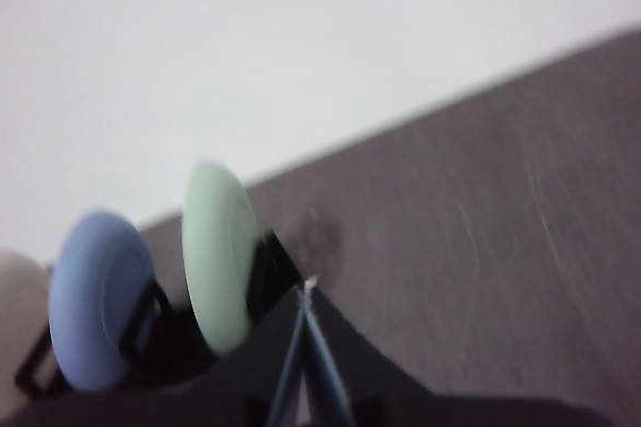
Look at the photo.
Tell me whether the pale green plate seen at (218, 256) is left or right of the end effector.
Left, I think.
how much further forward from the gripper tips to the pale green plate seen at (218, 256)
25.2 centimetres forward.
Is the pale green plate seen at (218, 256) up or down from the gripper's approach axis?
The gripper should go down.
